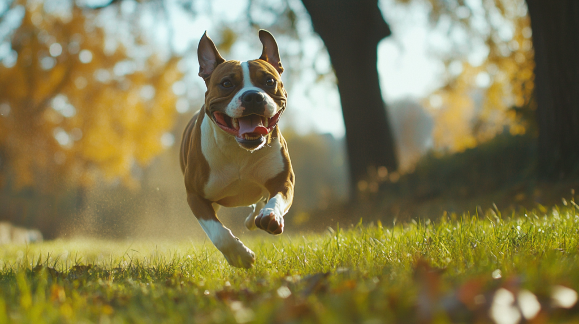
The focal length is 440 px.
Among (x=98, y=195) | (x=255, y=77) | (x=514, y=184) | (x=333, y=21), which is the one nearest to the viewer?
(x=255, y=77)

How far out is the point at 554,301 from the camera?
4.96 feet

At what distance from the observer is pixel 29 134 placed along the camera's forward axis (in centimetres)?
1623

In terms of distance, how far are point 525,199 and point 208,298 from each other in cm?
611

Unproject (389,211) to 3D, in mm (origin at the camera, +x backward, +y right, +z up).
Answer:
(-8938, 2020, -1013)

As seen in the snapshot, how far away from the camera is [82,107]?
16.9m

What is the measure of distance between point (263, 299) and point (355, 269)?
887 millimetres

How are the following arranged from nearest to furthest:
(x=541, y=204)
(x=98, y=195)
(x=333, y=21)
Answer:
(x=541, y=204), (x=333, y=21), (x=98, y=195)

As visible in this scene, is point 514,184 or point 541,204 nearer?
point 541,204

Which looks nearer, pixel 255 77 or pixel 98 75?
pixel 255 77

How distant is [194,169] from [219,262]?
34.4 inches

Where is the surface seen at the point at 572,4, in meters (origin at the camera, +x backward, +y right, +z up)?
(-6.18, 3.96, 2.21)

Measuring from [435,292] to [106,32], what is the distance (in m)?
18.4

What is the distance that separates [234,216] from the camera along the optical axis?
779 centimetres

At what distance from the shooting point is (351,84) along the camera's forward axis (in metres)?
10.4

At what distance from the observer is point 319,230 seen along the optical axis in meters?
10.3

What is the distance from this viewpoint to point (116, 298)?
2244 millimetres

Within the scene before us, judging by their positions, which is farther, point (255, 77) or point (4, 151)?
point (4, 151)

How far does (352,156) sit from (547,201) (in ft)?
15.9

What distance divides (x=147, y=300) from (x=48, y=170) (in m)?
17.3

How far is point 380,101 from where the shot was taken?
1054 cm

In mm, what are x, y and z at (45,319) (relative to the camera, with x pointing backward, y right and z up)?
(-1626, -899, -580)

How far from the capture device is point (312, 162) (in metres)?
43.6
